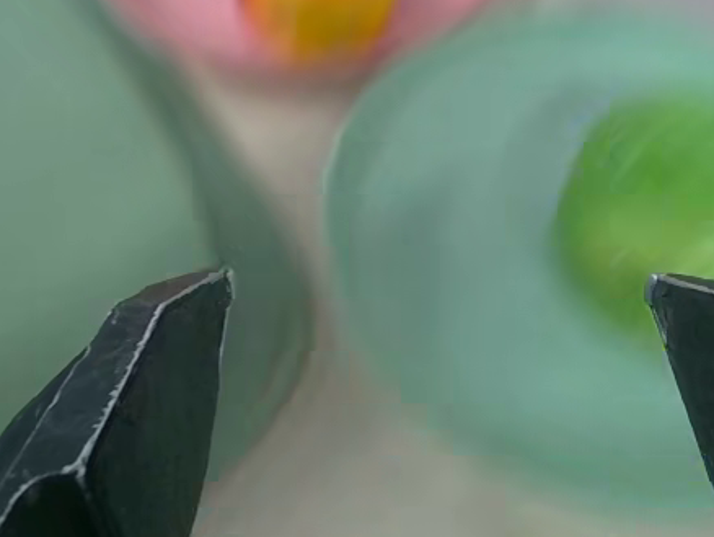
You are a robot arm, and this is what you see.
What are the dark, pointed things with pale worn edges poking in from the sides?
The gripper's fingers
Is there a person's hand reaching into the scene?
No, there's no hand in view.
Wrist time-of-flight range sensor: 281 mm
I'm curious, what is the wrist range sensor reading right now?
281 mm
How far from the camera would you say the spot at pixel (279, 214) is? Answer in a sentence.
In camera coordinates, the spot at pixel (279, 214) has a depth of 232 mm.
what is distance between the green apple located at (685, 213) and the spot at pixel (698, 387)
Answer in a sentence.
The vector from the green apple located at (685, 213) to the spot at pixel (698, 387) has a length of 152 mm.
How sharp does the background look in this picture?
The background is quite blurry and out of focus.
